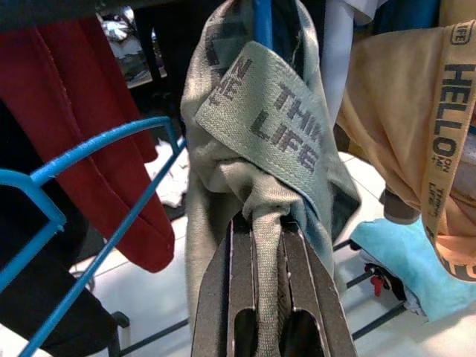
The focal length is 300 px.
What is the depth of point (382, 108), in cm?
33.0
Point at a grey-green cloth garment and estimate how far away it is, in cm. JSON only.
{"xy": [265, 161], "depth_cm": 9.5}
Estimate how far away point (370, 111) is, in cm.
34.4
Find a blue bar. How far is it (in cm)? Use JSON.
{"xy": [266, 37], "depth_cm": 10.1}
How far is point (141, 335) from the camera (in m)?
0.81
